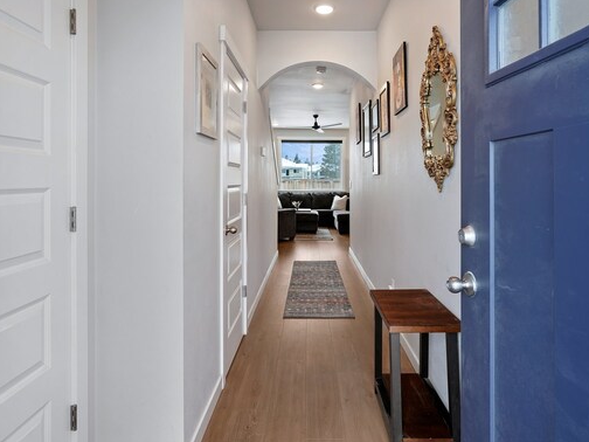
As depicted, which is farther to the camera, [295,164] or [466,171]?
[295,164]

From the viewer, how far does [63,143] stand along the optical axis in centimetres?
136

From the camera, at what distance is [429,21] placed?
2.27m

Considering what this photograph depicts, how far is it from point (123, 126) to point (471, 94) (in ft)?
4.02

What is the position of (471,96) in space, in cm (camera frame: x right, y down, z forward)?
(42, -30, 99)

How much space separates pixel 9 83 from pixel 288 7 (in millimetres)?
2861

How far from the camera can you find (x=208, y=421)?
78.3 inches

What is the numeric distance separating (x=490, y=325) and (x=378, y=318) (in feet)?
4.52

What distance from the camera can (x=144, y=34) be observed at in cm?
159

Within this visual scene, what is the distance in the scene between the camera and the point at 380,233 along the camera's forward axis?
12.8 feet

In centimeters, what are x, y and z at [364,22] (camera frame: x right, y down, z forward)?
(64, -181, 385)

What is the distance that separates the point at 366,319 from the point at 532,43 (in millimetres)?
3028

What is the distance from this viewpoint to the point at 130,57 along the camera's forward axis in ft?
5.22

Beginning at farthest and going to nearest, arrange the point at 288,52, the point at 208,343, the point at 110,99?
the point at 288,52, the point at 208,343, the point at 110,99

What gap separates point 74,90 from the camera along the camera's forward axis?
1415 mm

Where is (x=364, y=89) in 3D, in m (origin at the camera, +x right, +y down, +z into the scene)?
(0.88, -1.65, 5.27)

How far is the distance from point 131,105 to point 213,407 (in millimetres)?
1463

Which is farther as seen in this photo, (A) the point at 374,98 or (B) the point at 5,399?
(A) the point at 374,98

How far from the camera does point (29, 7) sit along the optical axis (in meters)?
1.19

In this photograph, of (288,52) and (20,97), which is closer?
(20,97)

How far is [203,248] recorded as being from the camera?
77.3 inches

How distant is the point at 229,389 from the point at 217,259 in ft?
2.42

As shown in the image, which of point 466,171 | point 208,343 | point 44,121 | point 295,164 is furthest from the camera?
point 295,164
